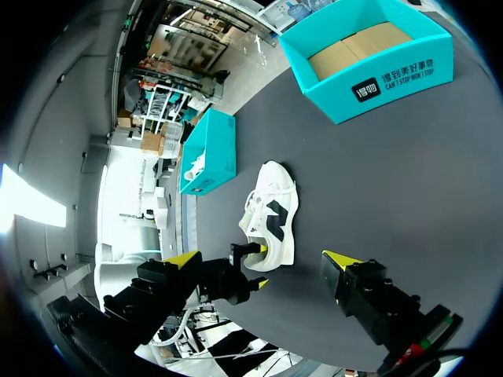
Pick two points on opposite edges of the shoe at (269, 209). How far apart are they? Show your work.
True span ≈ 28.0 cm
Opposite edges: (264, 271), (273, 161)
Span in the image = √((273 - 264)² + (271 - 161)²) = 110 px
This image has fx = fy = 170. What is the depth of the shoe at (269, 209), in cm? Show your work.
Depth = focal length · true span / span in the image = 170 · 28.0 / 110 = 43.3 cm
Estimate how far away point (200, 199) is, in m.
0.923
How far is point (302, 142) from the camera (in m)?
0.421
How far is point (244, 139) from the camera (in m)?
0.635
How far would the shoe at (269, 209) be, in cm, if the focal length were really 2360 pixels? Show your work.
Depth = focal length · true span / span in the image = 2360 · 28.0 / 110 = 600.7 cm
